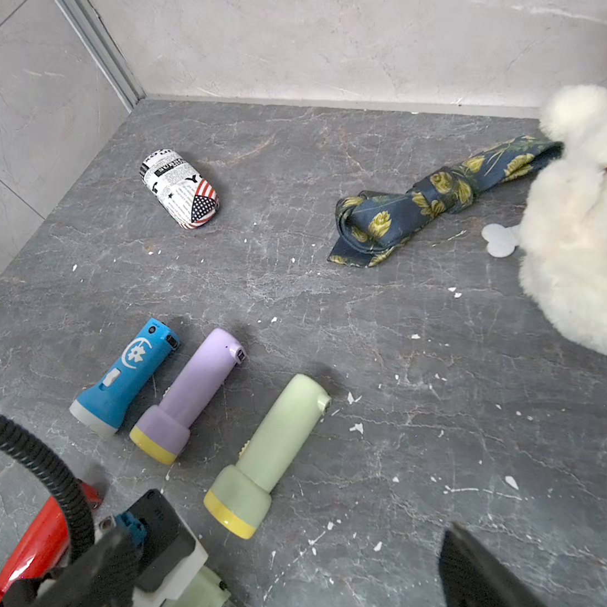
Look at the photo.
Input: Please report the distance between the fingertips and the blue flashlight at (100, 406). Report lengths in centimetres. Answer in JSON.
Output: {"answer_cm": 31.4}
